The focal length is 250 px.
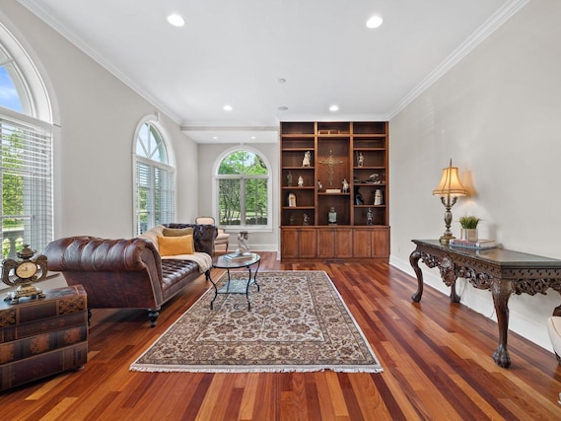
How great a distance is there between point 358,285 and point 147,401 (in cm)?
278

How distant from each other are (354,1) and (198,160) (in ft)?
17.1

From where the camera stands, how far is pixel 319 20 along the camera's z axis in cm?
240

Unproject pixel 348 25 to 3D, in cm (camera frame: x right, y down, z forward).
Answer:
(68, -183, 245)

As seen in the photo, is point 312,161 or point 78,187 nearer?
point 78,187

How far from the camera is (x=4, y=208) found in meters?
2.18

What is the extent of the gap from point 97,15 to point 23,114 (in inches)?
45.0

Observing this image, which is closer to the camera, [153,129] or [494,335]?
[494,335]

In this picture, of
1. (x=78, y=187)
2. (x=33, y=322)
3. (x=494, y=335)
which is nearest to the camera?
(x=33, y=322)

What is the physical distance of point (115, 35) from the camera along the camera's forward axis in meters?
2.69

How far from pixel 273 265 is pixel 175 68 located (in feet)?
11.4

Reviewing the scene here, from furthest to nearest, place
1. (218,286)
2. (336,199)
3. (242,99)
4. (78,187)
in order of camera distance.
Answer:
(336,199), (242,99), (218,286), (78,187)

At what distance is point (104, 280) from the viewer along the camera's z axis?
2.27 metres

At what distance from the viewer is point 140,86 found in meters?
3.78

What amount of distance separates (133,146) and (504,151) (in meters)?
4.49

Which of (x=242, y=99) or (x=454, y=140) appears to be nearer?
(x=454, y=140)

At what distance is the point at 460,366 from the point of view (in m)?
1.72

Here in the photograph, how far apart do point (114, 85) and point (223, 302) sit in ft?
10.2

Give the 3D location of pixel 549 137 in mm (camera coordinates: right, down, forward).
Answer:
(2106, -570, 1885)

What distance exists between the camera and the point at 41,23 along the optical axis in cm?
239

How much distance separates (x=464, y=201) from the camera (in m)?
2.80

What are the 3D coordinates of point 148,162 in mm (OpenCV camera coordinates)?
(-2211, -813, 4272)

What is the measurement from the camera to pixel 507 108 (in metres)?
2.25
